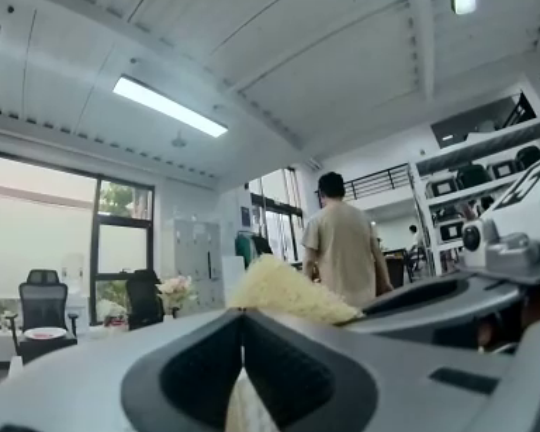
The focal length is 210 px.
camera range to pixel (94, 158):
2.29 metres
pixel (94, 158) → pixel (220, 104) length:
1.93 metres
distant one of pixel (220, 104), pixel (190, 113):
pixel (220, 104)
pixel (221, 306) camera distance:
3.09 metres
camera range to pixel (310, 308):
0.12 metres
Distance (pixel (108, 248), pixel (356, 83)):
3.89 metres
pixel (108, 248) vs pixel (356, 83) nearer camera:
pixel (356, 83)
point-to-point distance pixel (190, 113)–pixel (310, 308):
2.03 metres
